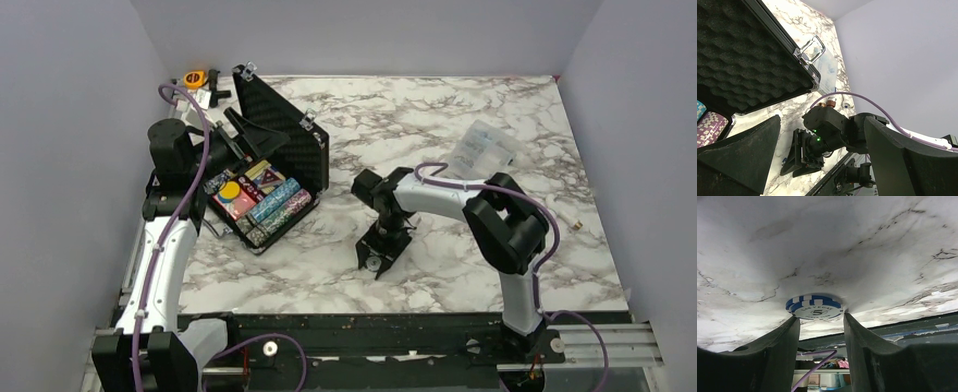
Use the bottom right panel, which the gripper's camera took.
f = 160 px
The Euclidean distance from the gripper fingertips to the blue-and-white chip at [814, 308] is 36 millimeters.
